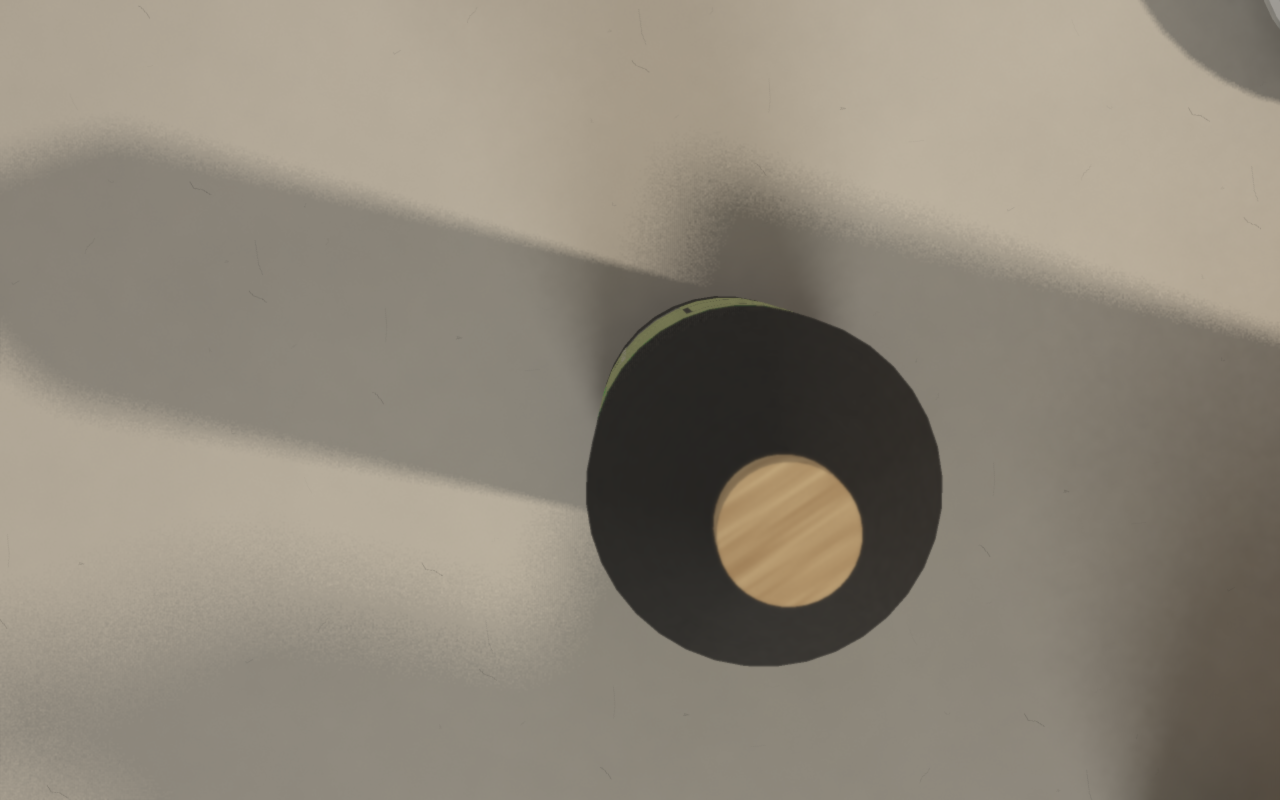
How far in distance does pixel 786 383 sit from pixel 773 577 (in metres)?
0.062

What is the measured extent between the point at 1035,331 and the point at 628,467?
292 mm

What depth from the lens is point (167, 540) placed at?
0.715 metres

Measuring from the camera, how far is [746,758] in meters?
0.721

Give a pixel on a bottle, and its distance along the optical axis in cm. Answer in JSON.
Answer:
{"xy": [760, 482], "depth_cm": 40.1}

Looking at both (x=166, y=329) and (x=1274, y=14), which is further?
(x=166, y=329)

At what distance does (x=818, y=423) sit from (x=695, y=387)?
3.4 cm

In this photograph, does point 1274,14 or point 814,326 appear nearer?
point 814,326

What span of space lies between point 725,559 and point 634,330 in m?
0.314

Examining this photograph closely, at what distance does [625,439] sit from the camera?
1.529ft

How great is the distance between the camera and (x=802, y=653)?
47.6cm

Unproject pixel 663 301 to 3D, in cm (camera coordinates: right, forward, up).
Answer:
(0.9, 70.9, 3.6)

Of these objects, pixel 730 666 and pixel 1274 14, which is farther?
pixel 730 666

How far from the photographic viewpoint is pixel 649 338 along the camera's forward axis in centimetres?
56.3

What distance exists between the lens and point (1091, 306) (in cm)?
71.0

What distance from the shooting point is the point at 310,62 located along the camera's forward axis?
70.3 centimetres

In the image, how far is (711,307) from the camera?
56.8 centimetres

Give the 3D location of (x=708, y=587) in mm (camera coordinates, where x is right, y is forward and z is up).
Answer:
(16, 443, -43)
